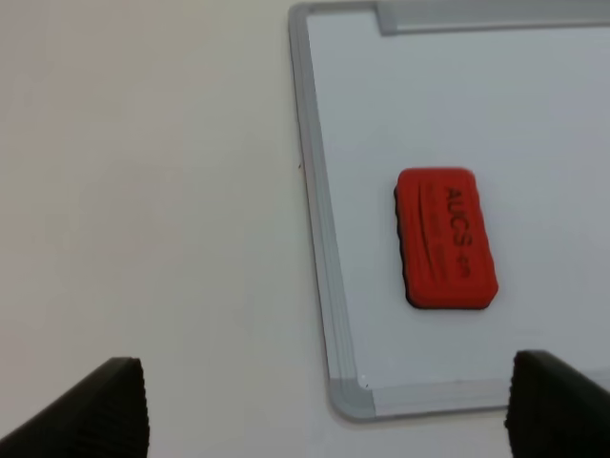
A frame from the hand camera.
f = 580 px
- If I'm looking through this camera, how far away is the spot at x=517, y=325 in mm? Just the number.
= 384
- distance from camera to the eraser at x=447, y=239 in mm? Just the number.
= 399
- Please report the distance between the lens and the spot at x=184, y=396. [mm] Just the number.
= 352
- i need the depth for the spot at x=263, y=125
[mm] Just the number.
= 481
